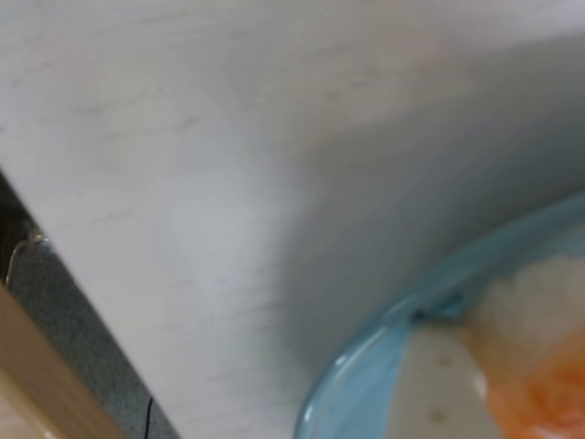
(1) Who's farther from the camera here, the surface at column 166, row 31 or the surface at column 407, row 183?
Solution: surface at column 407, row 183
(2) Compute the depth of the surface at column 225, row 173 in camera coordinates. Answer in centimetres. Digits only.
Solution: 13.6
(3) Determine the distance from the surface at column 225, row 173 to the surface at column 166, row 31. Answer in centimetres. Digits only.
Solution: 3.4
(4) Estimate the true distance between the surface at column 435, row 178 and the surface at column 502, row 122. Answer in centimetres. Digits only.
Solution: 2.0
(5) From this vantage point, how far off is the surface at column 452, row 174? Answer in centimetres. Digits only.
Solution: 13.8
